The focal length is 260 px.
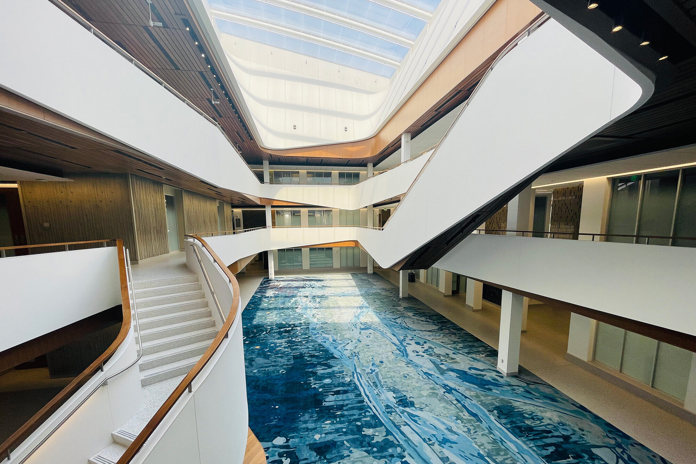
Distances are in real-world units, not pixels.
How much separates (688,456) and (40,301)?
1179 centimetres

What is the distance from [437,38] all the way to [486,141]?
6.16 m

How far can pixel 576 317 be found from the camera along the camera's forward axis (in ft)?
26.9

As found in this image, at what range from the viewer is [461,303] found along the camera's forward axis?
1358cm

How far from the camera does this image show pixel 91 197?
8.45 metres

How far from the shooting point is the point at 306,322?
1096cm

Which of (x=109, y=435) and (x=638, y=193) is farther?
(x=638, y=193)

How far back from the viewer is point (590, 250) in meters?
5.07

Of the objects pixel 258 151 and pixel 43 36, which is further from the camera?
pixel 258 151

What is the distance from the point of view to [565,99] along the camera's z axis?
3.71 metres

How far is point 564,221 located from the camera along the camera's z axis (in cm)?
1048

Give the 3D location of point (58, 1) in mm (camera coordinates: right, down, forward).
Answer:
(-3659, -2914, 3268)

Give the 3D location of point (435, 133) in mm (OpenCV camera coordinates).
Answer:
(4598, -5192, 13594)

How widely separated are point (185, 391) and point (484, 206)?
644 centimetres

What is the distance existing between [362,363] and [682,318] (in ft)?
21.9

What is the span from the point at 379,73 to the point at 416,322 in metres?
14.7

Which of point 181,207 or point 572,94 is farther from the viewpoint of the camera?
point 181,207

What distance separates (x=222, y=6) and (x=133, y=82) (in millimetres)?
9301

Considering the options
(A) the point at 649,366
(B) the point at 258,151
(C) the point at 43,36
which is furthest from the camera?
(B) the point at 258,151

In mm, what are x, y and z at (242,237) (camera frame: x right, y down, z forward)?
(-4729, 249, 11586)

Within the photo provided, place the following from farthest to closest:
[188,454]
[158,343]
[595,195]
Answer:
[595,195], [158,343], [188,454]

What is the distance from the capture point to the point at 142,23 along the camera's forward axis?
571 centimetres

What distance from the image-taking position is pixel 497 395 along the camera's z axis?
256 inches
